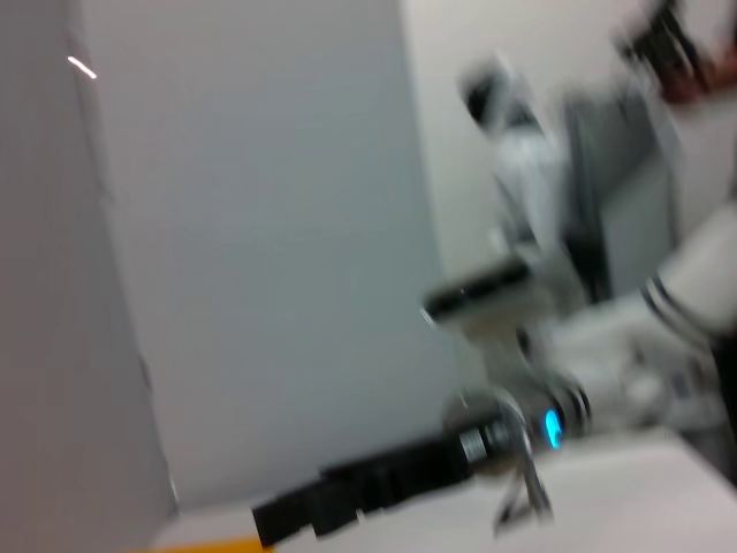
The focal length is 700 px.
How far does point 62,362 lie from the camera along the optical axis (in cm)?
69.6

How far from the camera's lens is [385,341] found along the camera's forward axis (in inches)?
35.59

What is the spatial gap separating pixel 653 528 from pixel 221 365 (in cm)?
51.6

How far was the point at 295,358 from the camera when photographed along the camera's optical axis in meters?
0.88

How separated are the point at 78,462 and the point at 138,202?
303 mm

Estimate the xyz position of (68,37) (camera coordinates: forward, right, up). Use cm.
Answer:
(79.3, -32.6, 27.1)

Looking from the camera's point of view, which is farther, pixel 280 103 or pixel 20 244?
pixel 280 103

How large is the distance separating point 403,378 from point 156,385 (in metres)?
0.31

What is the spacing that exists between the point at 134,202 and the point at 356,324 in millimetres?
306

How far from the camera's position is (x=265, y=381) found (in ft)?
2.89

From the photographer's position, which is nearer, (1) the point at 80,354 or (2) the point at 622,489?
(2) the point at 622,489

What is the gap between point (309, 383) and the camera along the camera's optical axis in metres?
0.89

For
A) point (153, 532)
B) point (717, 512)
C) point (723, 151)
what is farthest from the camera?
point (723, 151)

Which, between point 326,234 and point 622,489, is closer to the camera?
point 622,489

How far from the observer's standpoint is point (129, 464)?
786 millimetres

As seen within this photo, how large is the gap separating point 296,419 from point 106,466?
9.57 inches

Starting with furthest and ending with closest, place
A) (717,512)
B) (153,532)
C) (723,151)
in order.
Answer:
(723,151), (153,532), (717,512)

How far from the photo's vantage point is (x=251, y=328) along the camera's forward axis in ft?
2.85

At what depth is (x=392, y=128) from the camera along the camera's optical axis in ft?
2.84

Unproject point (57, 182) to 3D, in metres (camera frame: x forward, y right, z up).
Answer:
(0.762, -0.326, 0.104)

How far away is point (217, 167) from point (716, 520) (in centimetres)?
61.9

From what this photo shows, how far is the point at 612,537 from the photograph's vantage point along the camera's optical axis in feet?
1.86

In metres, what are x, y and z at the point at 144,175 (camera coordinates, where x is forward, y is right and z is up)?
(0.822, -0.252, 0.121)
